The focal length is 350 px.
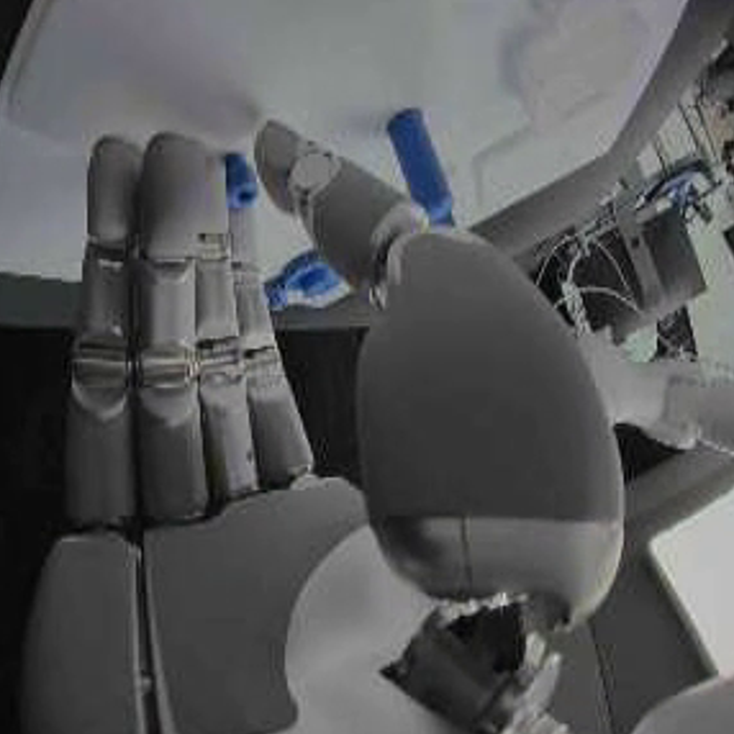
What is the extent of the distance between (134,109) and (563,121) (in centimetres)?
25.6

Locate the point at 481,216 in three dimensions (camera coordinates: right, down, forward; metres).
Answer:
(0.125, -0.124, 0.347)

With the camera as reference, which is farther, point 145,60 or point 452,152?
point 452,152

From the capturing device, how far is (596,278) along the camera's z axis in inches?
48.03

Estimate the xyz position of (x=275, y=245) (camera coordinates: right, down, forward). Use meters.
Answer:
(-0.061, -0.065, 0.221)

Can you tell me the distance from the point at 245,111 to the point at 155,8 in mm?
49

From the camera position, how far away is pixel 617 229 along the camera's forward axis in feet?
3.628

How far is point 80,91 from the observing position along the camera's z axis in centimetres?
6.5

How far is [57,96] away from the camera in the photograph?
0.201 ft

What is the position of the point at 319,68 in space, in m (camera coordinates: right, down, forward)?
(-0.015, -0.083, 0.101)

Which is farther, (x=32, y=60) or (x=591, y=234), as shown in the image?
(x=591, y=234)

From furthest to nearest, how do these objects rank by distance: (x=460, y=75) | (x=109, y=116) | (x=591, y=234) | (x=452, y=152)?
(x=591, y=234) → (x=452, y=152) → (x=460, y=75) → (x=109, y=116)

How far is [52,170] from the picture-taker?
84 mm

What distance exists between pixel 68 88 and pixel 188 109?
42mm

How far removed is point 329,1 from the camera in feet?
0.256

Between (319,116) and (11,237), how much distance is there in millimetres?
150

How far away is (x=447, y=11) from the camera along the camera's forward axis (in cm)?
9.6

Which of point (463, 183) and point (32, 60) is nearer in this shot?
point (32, 60)

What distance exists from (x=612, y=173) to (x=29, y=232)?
2.043ft

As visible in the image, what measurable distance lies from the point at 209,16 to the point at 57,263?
14.3cm

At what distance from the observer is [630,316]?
3.676 ft

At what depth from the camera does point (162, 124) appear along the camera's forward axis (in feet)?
0.304

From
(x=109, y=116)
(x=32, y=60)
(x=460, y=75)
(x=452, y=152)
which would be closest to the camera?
(x=32, y=60)
